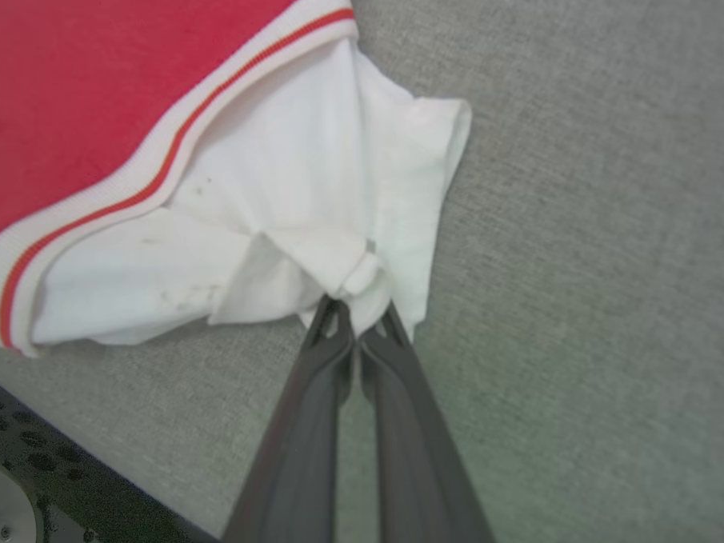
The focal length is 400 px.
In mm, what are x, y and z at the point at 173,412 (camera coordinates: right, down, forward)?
(-63, 47, 128)

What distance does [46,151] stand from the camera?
13.6 centimetres

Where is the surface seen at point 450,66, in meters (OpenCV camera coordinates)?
(0.030, -0.070, 0.132)

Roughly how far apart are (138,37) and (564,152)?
0.157 m

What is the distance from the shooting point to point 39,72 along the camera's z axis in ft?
0.452

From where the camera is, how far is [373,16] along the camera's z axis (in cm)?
13.8

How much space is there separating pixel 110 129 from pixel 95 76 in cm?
2.2

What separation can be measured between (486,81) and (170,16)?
0.116 m

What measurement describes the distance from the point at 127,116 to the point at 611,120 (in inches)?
6.71

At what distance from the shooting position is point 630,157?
0.131 m

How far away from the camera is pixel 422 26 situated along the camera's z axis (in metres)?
0.132

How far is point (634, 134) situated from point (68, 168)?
0.199 metres

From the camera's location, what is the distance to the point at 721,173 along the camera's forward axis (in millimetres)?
127

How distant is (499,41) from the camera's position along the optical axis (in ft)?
0.425

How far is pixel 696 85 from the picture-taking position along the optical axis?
0.426ft

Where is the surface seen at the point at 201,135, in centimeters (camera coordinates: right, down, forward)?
(-5.8, -4.9, 13.6)

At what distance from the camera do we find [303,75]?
13.2cm

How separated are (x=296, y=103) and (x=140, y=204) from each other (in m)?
0.066
